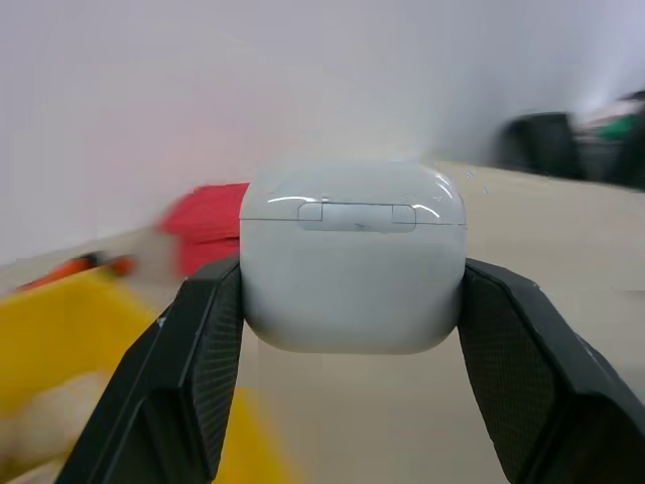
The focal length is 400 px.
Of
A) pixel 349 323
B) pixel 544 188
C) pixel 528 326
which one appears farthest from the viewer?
pixel 544 188

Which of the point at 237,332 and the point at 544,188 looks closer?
the point at 237,332

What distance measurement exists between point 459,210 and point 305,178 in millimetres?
34

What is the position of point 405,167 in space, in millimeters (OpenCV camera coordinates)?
(19, -17, 85)

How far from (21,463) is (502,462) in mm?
245

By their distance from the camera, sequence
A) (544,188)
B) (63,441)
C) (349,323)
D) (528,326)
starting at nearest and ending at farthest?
1. (528,326)
2. (349,323)
3. (63,441)
4. (544,188)

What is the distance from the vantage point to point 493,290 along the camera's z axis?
0.077 metres

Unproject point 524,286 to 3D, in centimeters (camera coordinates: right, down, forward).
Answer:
(3.9, 0.8, 7.4)

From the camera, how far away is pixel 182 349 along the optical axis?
62mm

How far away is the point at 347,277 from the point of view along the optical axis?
0.087 meters

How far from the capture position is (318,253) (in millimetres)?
86

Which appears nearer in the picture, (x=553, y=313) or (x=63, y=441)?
(x=553, y=313)

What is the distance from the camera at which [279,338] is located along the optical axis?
0.091 metres

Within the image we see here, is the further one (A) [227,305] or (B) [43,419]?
(B) [43,419]

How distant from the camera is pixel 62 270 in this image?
421 mm

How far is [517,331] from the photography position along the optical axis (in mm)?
66

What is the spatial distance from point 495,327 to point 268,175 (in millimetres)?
56

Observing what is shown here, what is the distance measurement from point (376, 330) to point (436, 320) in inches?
0.53

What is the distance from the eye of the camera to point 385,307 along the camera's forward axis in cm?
8.7

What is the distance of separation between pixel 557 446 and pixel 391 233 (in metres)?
0.047

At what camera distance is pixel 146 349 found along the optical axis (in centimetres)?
6.3

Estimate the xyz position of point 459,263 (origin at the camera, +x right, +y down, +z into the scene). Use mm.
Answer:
(31, 4, 86)

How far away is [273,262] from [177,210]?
16.32 inches
